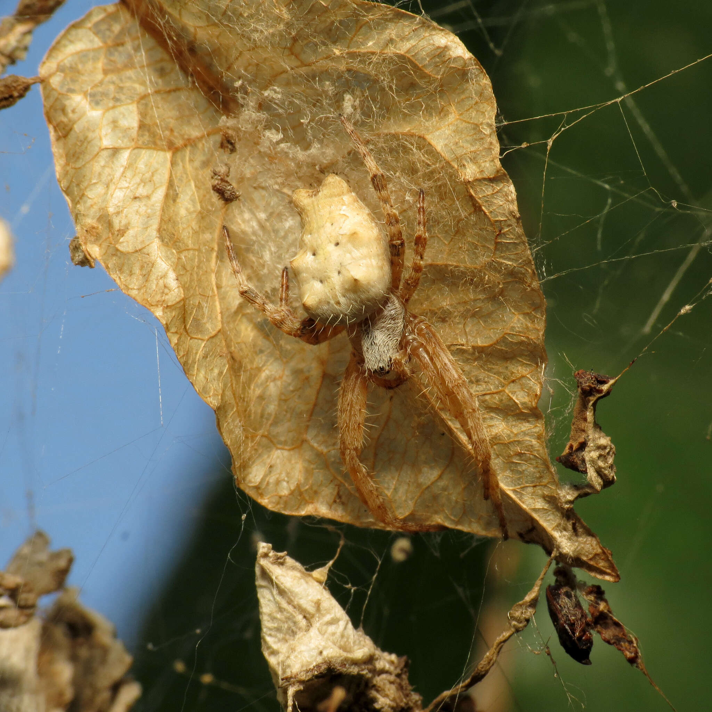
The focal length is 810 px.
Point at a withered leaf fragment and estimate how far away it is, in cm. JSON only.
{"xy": [589, 440], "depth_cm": 4.4}
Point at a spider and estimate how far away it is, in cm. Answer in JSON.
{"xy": [370, 317], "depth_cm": 4.9}
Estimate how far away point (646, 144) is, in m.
0.048
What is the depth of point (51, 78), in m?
0.044
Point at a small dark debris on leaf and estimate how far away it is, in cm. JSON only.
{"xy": [569, 616], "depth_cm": 4.4}
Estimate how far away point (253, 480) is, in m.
0.048
